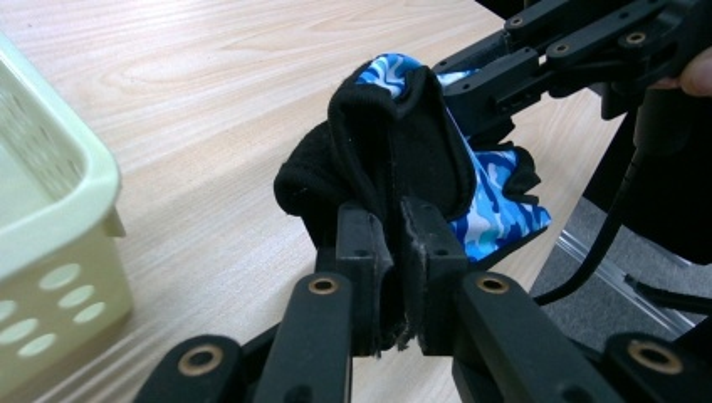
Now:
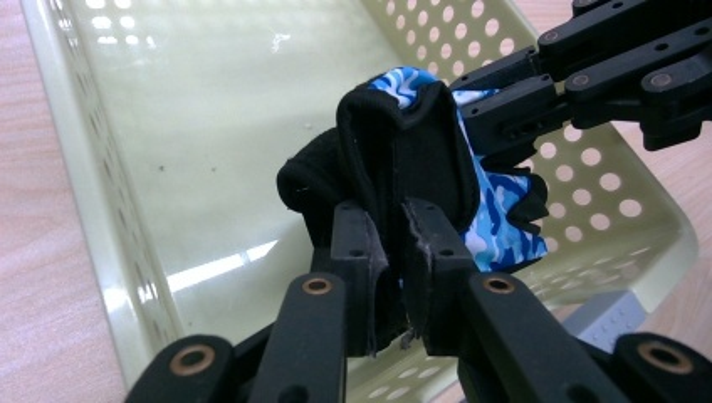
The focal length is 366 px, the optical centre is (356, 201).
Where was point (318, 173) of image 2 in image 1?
moved
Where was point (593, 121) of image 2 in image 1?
moved
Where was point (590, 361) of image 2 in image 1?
on the gripper
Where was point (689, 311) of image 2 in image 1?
hidden
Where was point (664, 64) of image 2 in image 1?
moved
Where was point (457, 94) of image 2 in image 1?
moved
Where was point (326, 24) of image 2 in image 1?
out of view
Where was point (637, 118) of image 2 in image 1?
moved
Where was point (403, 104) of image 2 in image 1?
moved
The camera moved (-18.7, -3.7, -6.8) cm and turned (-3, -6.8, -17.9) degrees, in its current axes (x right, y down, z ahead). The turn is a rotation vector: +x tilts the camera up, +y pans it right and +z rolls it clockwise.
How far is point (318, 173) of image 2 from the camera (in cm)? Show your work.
In image 1: it moved, so can't triangulate
Depth ≈ 10.2 cm
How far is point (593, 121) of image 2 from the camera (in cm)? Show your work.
In image 1: it moved, so can't triangulate
Depth ≈ 12.9 cm
